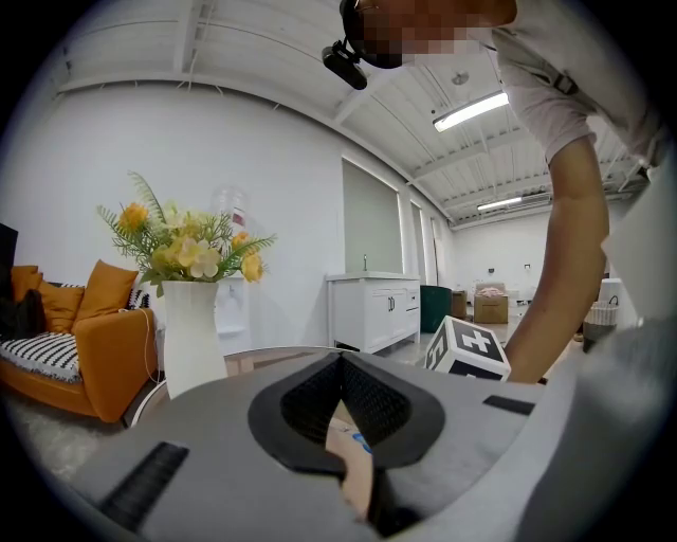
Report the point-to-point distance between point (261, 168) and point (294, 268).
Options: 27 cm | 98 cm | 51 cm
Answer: 98 cm
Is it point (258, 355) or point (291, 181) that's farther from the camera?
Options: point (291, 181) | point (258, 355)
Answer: point (291, 181)
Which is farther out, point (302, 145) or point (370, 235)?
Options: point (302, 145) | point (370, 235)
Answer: point (370, 235)
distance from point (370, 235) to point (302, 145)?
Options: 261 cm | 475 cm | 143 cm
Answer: 143 cm
